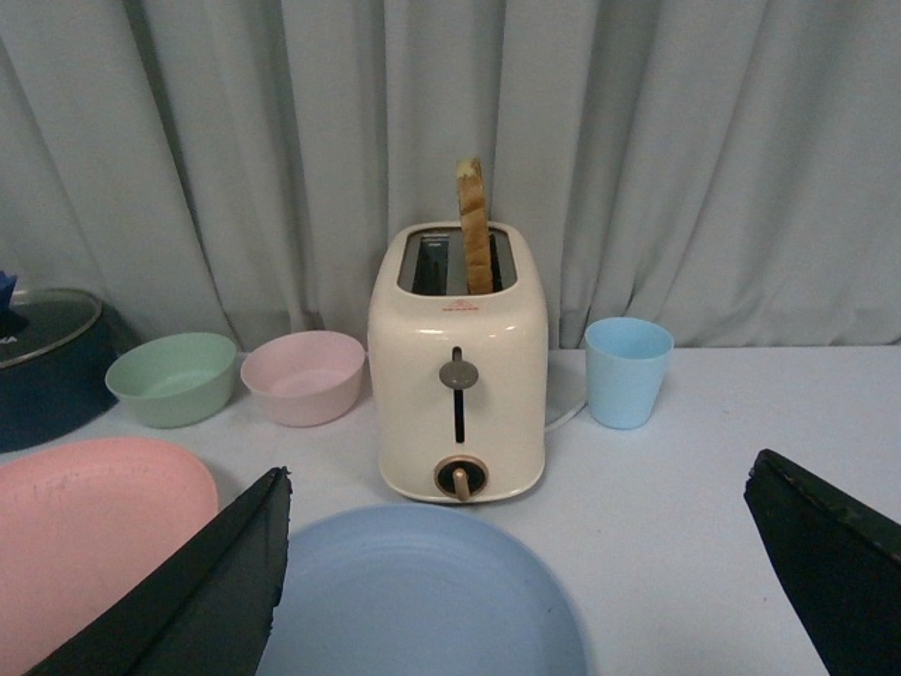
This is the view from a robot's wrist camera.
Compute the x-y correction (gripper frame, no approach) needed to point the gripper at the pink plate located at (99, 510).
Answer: 28.0 cm to the left, then 25.5 cm down.
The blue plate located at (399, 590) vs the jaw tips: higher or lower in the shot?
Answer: Lower.
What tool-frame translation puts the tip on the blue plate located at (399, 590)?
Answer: 4.2 cm to the left, then 25.0 cm down, then 15.8 cm forward.
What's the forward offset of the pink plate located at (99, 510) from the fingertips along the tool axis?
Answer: 23.0 cm.
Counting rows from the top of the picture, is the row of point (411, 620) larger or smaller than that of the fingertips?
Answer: Larger.
